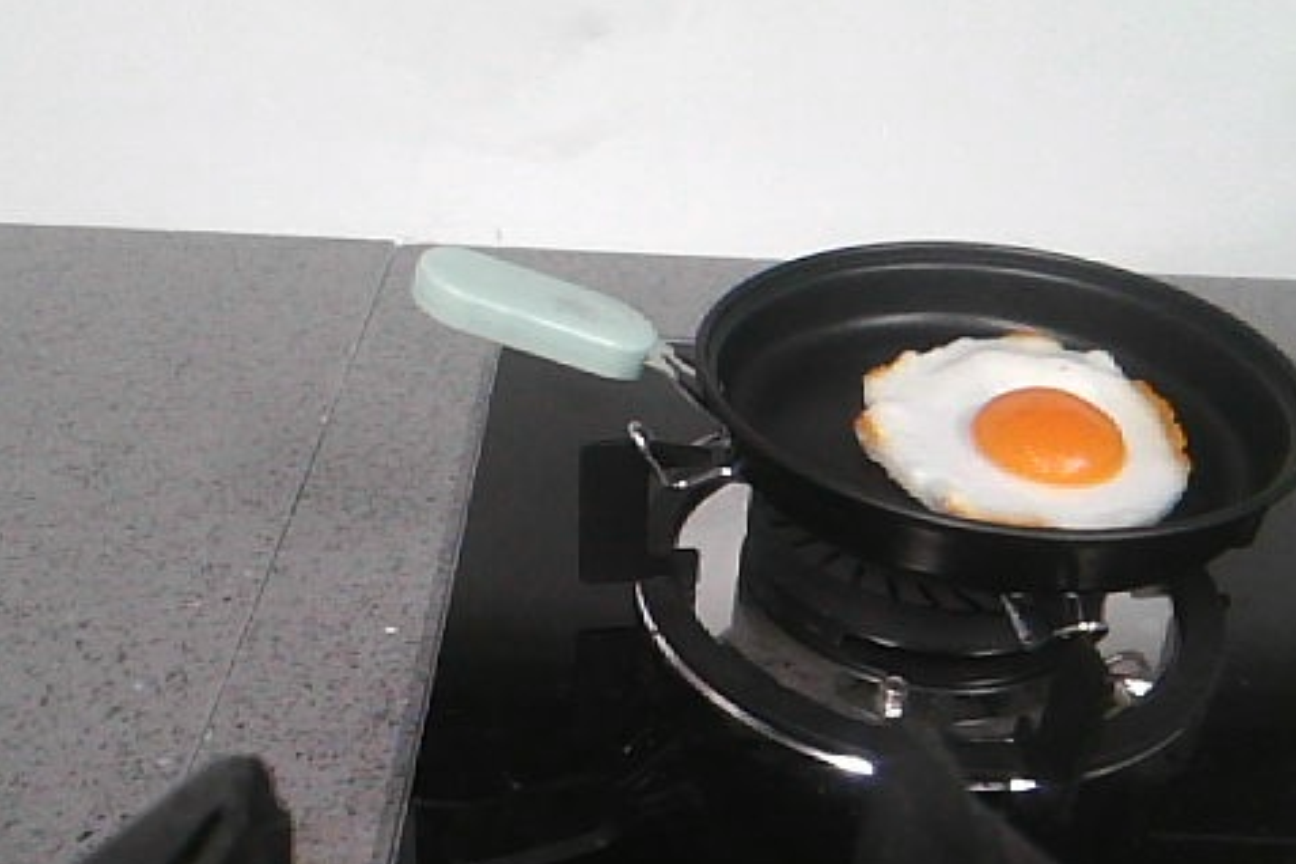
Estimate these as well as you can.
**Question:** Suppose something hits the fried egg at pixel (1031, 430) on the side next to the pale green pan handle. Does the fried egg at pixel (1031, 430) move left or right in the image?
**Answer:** right

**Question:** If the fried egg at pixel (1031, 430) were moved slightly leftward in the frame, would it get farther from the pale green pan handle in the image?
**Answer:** no

